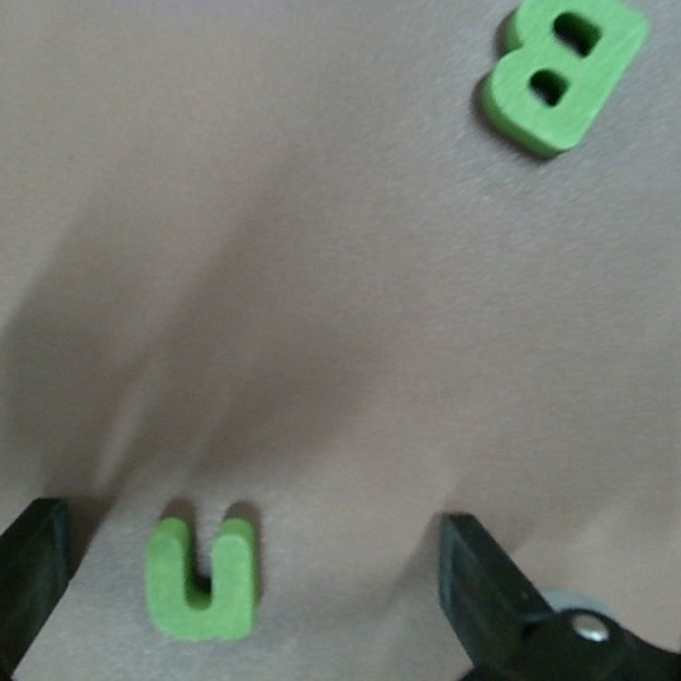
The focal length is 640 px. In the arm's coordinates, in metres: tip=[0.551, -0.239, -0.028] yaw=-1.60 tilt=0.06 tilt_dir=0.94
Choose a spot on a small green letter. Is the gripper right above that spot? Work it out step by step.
Small green letter: pixel (574, 37)
Where the gripper would land: (262, 533)
Offset right in the image ≈ 0.069 m
Offset up in the image ≈ 0.115 m
Image right, in the arm's axes = (cos(yaw), sin(yaw)) = (cos(-1.60), sin(-1.60)) = (-0.029, -1.000)
Image up, in the arm's axes = (-sin(yaw), cos(yaw)) = (1.000, -0.029)
Move = offset right * image right + offset up * image up = 0.069 * (-0.029, -1.000) + 0.115 * (1.000, -0.029) = (0.113, -0.072) m
Target = tip + move = (0.551, -0.239) + (0.113, -0.072) = (0.664, -0.311) m
Length of the move = sqrt(0.113^2 + (-0.072)^2) = 0.134 m
Lined up (within 0.02 m)? 0.134 >= 0.02, so no
